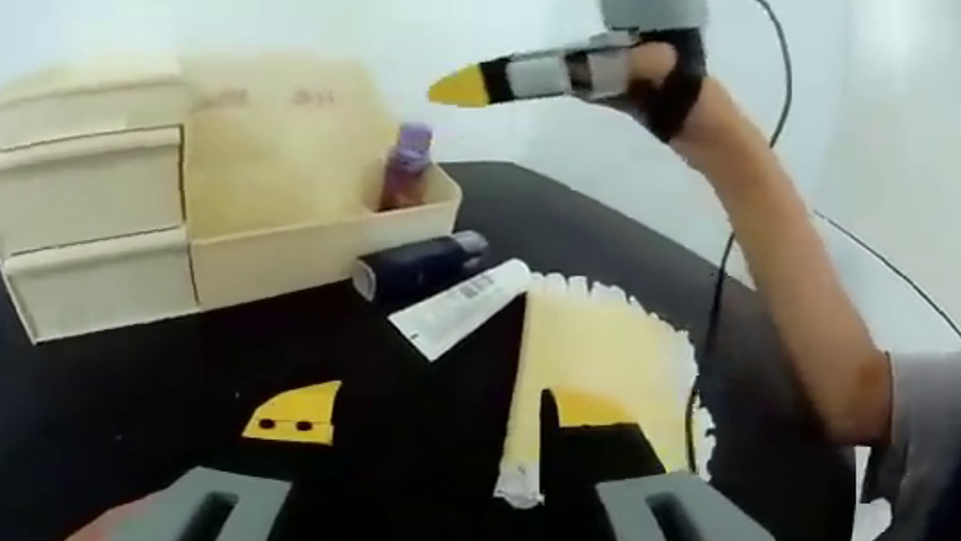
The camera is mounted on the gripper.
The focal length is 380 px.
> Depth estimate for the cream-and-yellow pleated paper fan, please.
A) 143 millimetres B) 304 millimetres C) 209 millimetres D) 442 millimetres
C
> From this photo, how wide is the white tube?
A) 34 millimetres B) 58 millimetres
A
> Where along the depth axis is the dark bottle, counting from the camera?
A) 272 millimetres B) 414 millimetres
A
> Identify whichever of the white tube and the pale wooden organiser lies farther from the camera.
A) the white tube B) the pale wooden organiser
A
